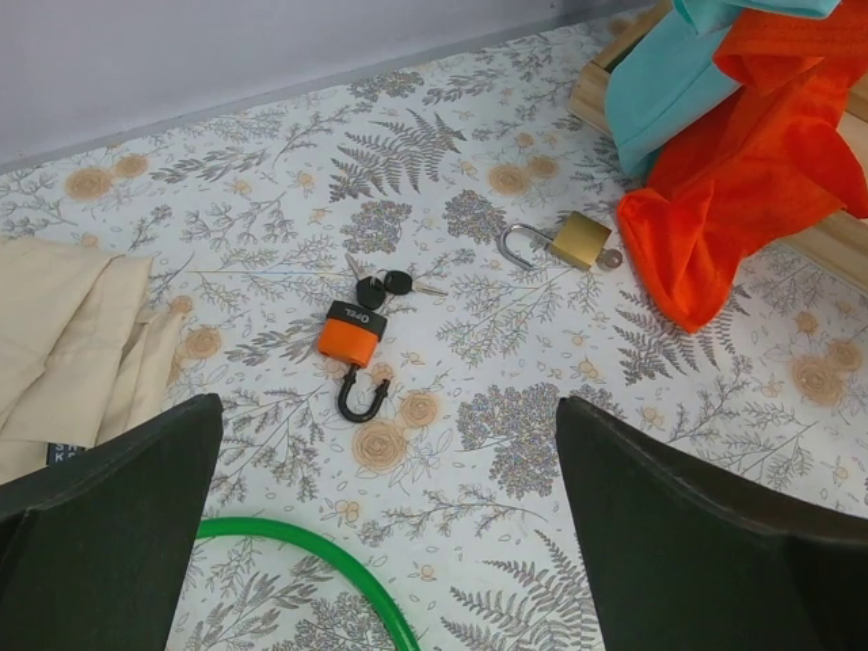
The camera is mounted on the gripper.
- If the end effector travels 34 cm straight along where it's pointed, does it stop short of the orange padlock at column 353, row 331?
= no
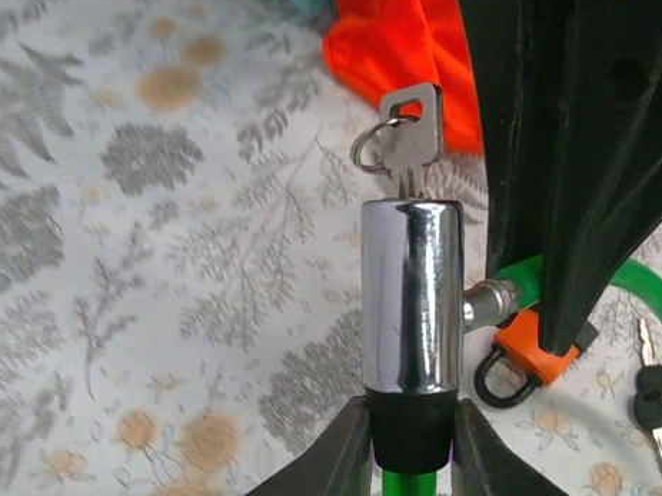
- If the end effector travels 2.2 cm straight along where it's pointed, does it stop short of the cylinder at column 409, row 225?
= no
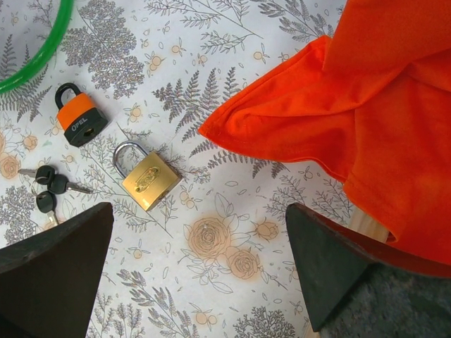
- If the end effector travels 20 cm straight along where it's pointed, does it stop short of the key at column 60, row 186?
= no
